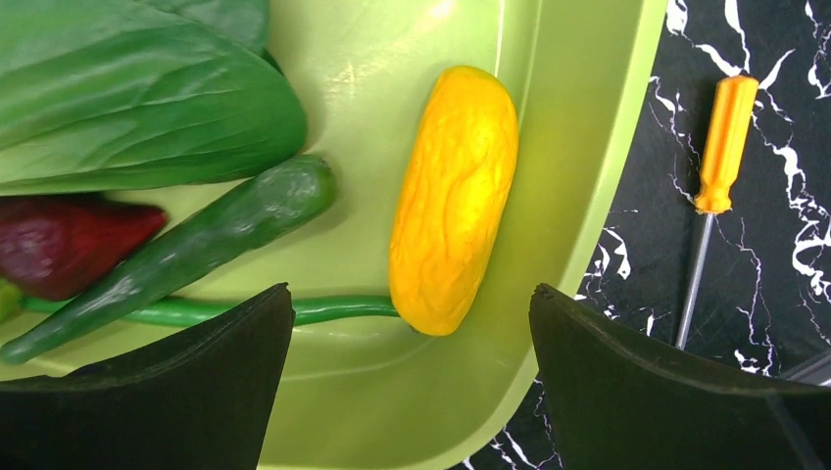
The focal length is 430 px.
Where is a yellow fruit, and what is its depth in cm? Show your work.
Position in the image: (463, 161)
Opposite edges: (416, 329), (487, 73)
Apparent size = sqrt((487 - 416)^2 + (329 - 73)^2) = 266 px
Physical size ≈ 11.8 cm
Distance from the camera = focal length * physical size / apparent size = 430 * 11.8 / 266 = 19.1 cm
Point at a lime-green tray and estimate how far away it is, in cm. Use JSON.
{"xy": [396, 399], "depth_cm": 20.8}
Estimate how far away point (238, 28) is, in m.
0.146
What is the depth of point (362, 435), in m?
0.191
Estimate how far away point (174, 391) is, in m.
0.076
